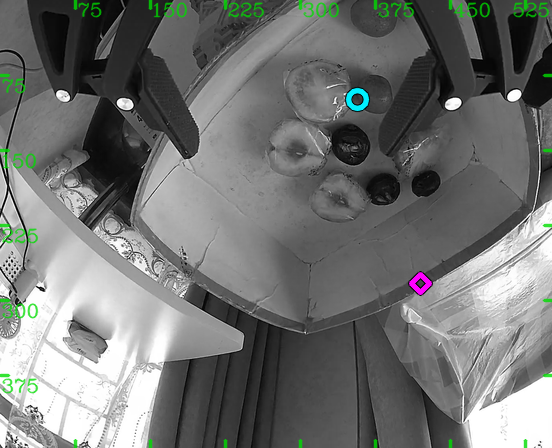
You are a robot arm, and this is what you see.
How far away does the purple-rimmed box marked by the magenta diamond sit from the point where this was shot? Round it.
Approx. 21 cm.

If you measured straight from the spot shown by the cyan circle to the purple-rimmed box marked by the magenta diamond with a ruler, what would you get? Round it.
Approx. 19 cm.

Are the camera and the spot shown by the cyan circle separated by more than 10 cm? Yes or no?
Yes.

